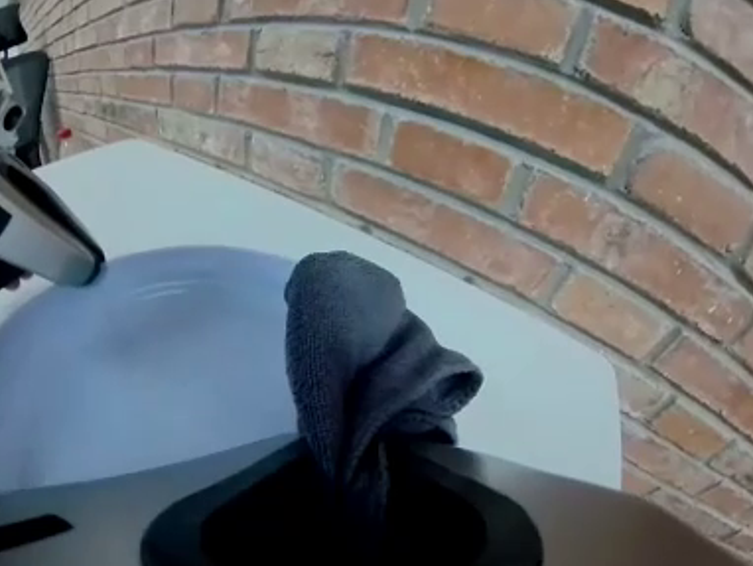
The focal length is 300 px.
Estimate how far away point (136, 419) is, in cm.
14.3
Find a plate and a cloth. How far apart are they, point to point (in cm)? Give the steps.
Plate: pixel (146, 365), depth ~ 16.3 cm
Cloth: pixel (375, 383), depth ~ 9.4 cm
Difference in the image plane ~ 13.6 cm
Depth difference = 16.3 - 9.4 = 6.9 cm
Distance = sqrt(difference in the image plane**2 + depth difference**2) = sqrt(13.6**2 + 6.9**2) = 15.3 cm
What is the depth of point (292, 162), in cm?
32.0
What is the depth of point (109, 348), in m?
0.16
